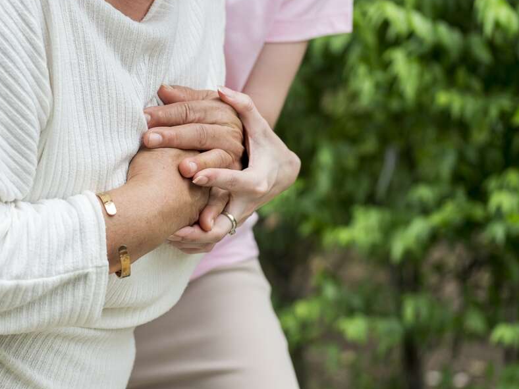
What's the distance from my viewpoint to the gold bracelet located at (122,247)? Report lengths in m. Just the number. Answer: 1.302
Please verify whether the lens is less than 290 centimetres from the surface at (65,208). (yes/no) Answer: Yes.
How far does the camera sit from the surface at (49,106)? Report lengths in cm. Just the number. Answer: 126.2
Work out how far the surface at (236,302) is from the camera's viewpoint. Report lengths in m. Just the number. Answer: 1.683
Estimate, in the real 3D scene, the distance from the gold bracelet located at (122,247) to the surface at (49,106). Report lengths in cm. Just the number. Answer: 14.7
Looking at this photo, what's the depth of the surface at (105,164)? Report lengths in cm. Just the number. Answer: 132.5
